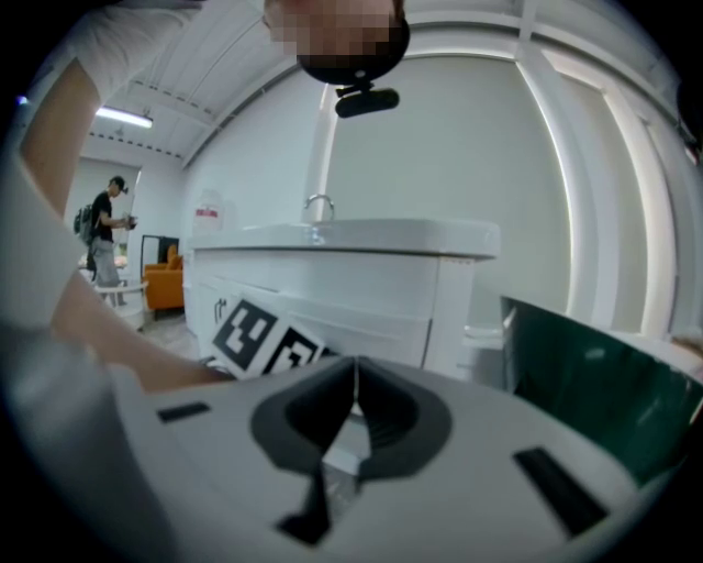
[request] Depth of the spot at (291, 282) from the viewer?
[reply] 13.0 in
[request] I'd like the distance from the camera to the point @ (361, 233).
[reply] 10.1 in
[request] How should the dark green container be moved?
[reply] Grip its rim firmly and keep it upright
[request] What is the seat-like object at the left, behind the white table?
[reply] It is an orange armchair or sofa.
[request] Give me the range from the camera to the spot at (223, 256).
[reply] 17.5 in
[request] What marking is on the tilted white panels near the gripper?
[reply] Black-and-white square marker codes
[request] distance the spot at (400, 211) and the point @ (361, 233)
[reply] 27.9 in
